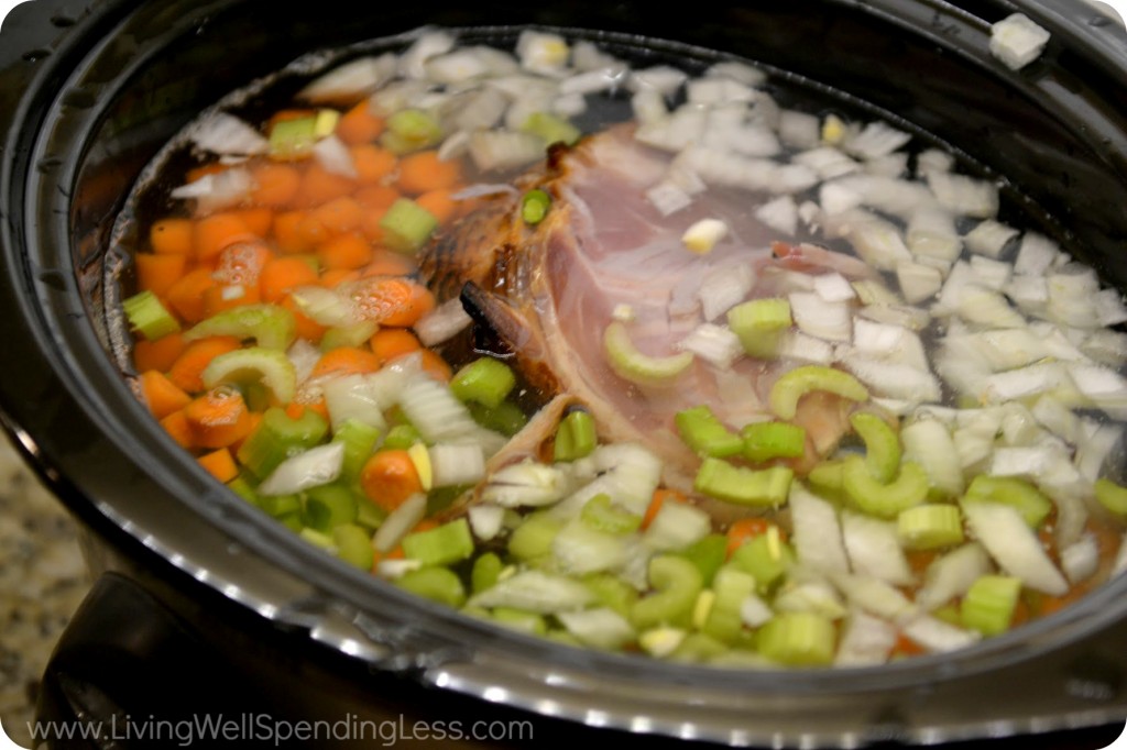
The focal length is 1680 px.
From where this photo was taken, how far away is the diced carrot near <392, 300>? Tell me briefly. About 44.7 cm from the camera.
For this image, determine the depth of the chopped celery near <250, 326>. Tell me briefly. Looks like 43.2 cm.
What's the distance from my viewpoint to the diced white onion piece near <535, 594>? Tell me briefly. The depth is 37.3 cm.
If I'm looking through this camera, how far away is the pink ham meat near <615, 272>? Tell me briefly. I'd estimate 46.0 cm.
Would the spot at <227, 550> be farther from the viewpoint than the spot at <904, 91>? no
